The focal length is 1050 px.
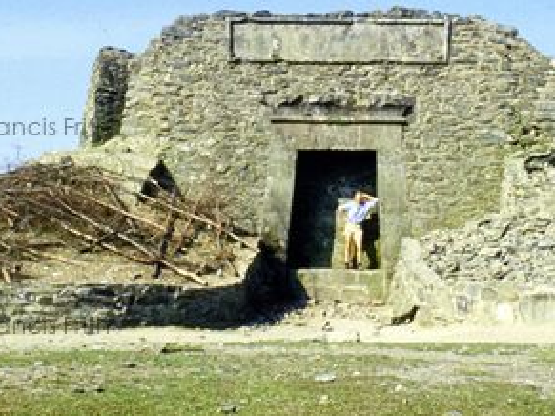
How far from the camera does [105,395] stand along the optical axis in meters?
9.59

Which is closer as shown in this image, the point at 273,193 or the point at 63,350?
the point at 63,350

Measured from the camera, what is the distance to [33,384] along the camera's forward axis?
1019cm

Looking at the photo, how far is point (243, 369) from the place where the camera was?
37.3 ft

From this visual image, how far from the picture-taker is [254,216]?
22.2m

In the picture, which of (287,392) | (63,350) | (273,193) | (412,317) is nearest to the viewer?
(287,392)

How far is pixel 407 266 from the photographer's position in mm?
19940

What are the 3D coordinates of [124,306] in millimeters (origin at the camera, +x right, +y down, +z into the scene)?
(-2243, 1437, 15796)

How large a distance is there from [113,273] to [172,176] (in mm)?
5853

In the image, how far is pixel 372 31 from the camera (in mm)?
22466

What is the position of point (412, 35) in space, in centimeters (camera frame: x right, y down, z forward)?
(293, -374, 2237)

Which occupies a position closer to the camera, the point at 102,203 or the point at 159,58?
the point at 102,203

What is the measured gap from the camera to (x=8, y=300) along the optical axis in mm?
15349

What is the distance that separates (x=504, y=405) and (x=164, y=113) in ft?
47.8

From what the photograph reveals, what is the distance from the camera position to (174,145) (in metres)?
22.5

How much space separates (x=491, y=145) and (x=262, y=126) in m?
4.90

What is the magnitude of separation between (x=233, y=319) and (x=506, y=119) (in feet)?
26.1

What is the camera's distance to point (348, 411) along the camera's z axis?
8914 mm

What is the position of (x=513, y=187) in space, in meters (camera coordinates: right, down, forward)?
(4.81, -0.40, 21.08)

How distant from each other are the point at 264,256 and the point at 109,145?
439 cm

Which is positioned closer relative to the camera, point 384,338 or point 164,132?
point 384,338

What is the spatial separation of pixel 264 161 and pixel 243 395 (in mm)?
12929

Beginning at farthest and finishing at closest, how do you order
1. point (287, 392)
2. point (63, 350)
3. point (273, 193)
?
point (273, 193) > point (63, 350) > point (287, 392)
